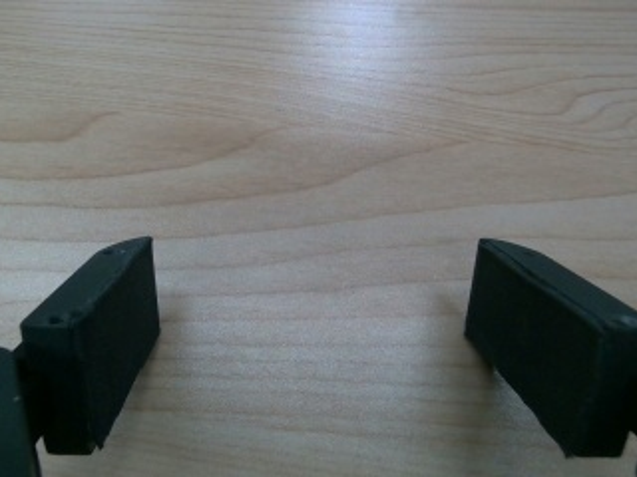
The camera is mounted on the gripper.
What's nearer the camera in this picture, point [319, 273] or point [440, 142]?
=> Point [319, 273].
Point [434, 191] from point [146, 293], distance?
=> 8.5 cm.
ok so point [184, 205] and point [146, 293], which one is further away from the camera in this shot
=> Point [184, 205].
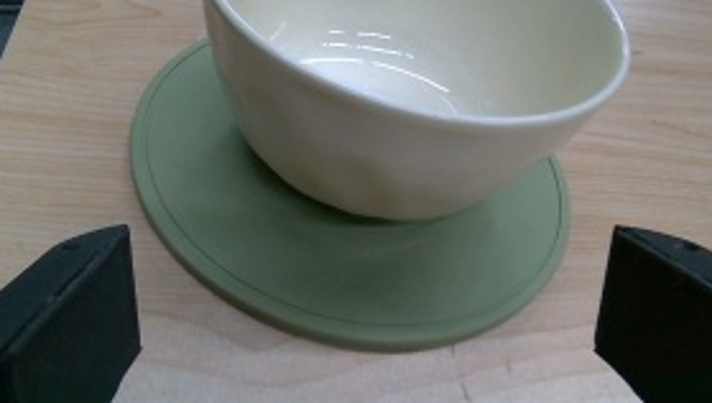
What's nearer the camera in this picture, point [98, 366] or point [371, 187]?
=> Point [98, 366].
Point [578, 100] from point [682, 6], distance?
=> 25.5 cm.
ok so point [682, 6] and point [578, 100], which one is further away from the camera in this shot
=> Point [682, 6].
